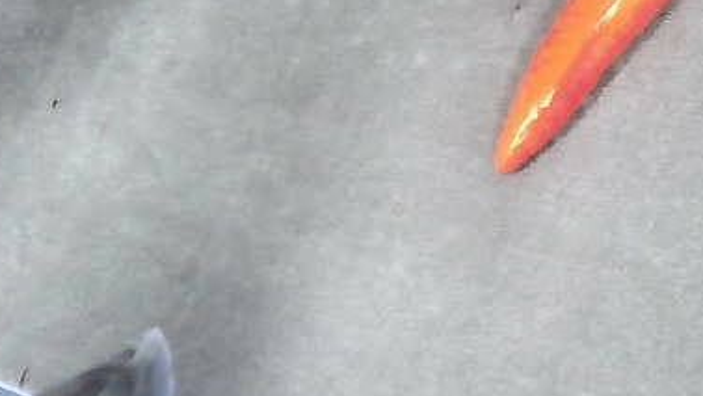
Question: Break down the path from the hand to the carrot seen at (599, 25) into its three gripper-frame parts. Give it in inches. A rough figure will do.
Answer: 2 right, 0 up, 10 forward

